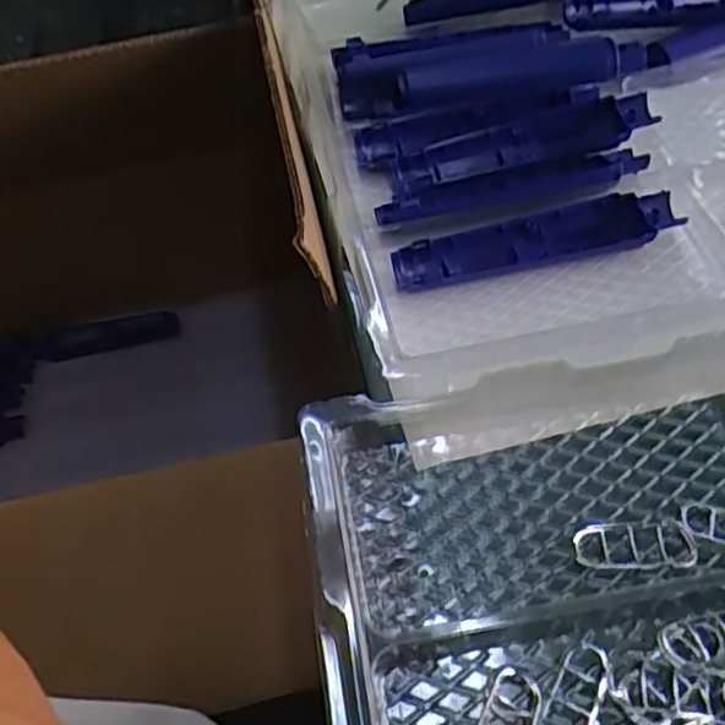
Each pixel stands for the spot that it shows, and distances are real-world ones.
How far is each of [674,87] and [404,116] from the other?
20.0cm

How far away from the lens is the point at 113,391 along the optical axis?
0.836m

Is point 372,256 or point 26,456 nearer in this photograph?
point 372,256

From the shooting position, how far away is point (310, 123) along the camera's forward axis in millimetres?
532

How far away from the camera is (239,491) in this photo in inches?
20.50

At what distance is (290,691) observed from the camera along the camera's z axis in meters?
0.516

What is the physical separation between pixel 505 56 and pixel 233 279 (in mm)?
424

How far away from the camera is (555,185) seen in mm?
475

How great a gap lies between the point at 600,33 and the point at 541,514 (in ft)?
1.252

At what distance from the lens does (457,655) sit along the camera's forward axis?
0.318 metres

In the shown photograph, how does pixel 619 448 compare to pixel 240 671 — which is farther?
pixel 240 671

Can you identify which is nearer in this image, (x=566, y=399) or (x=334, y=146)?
(x=566, y=399)

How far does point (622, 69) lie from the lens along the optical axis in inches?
21.06

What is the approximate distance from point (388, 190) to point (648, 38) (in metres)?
0.249

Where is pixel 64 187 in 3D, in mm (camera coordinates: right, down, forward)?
(-285, -167, 725)

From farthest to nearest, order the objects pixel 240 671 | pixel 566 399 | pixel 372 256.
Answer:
pixel 240 671 > pixel 372 256 > pixel 566 399

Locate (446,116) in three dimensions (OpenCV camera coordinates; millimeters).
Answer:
(58, -168, 520)

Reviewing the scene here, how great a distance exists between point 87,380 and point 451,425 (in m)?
0.581

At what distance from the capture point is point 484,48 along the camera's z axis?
0.573 metres

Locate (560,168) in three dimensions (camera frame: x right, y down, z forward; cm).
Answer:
(12.7, -12.5, 48.7)

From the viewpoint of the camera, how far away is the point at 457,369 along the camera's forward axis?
0.389 meters

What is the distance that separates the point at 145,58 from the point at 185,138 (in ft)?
0.343

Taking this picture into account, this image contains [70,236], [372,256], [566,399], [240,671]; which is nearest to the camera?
[566,399]
